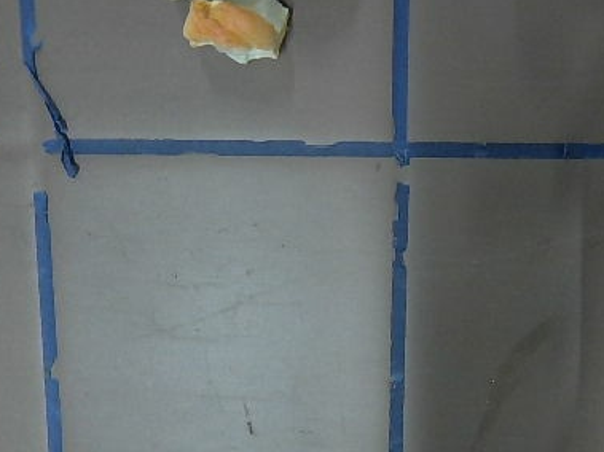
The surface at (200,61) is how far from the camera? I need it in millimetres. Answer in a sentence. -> Along the camera's viewing axis, the surface at (200,61) is 490mm out.
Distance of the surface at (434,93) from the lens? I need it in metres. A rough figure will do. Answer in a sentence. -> In this image, the depth of the surface at (434,93) is roughly 0.47m.
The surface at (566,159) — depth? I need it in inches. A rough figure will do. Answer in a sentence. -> Seen from the camera, the surface at (566,159) lies at a depth of 19in.
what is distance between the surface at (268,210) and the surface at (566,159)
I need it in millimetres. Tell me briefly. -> Straight-line distance, the surface at (268,210) to the surface at (566,159): 196mm.
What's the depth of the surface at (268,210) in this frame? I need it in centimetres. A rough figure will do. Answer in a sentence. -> The surface at (268,210) is at a depth of 50cm.
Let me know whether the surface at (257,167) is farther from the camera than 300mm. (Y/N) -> Y
